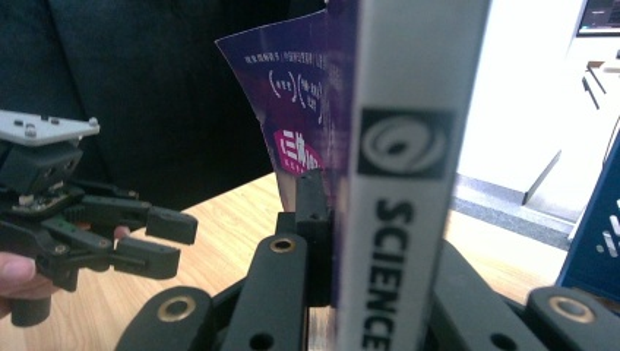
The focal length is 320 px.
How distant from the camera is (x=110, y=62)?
3.240 feet

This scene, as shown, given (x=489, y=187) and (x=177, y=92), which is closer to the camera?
(x=177, y=92)

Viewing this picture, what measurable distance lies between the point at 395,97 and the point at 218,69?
1310 mm

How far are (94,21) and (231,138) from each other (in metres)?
0.602

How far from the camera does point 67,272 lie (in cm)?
19.4

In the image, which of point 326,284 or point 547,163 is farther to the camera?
point 547,163

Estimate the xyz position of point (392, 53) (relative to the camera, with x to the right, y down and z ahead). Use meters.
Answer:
(0.009, -0.013, 0.034)

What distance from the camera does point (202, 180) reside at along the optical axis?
1308 mm

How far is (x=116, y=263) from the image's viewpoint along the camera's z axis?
205mm

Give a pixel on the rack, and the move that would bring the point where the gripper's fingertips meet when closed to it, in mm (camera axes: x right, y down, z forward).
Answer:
(595, 236), offset (285, 56, 211)

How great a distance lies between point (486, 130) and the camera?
1.747 m

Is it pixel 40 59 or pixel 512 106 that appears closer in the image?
pixel 40 59

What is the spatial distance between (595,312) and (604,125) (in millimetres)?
2692

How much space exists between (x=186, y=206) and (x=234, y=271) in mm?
966

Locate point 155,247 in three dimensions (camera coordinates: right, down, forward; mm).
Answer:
(-102, 48, 210)

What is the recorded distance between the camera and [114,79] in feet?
3.303

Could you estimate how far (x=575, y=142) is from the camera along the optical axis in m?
2.065

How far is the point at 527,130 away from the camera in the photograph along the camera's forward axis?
1659 millimetres
